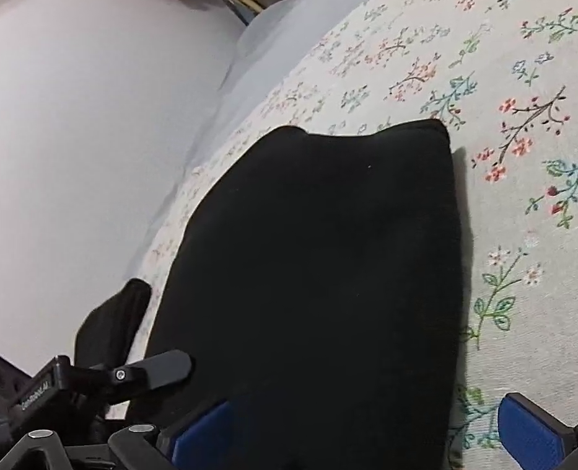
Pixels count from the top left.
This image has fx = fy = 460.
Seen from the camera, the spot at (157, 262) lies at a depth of 62.2 cm.
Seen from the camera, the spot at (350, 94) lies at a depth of 34.4 cm.
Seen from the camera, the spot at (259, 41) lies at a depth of 125.3 cm.
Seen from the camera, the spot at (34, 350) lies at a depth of 135.2 cm.
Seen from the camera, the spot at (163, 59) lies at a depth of 207.9 cm.
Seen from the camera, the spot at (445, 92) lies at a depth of 22.5 cm.
